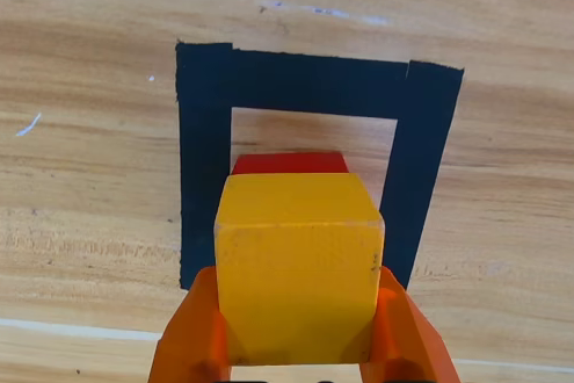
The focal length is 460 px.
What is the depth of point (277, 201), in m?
0.116
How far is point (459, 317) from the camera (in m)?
0.211
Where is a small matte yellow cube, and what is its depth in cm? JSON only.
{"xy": [299, 236], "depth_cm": 10.6}
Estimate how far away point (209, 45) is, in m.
0.160
